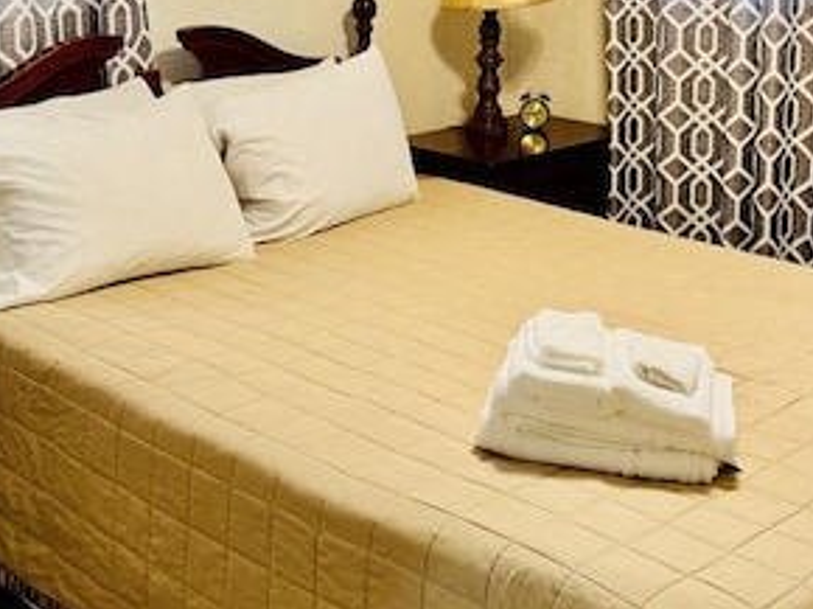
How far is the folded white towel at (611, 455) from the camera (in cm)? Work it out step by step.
Opposite edges: (477, 432), (718, 474)
True span ~ 36.1 cm
Span in pixels = sqrt((718 - 477)**2 + (474 - 432)**2) = 245 px
Focal length ~ 1280 px
Distance = focal length * true span / span in pixels = 1280 * 36.1 / 245 = 188.6 cm
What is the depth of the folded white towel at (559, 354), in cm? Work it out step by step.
Opposite edges: (492, 388), (610, 388)
True span ~ 17.6 cm
Span in pixels = 610 - 492 = 118 px
Distance = focal length * true span / span in pixels = 1280 * 17.6 / 118 = 190.9 cm
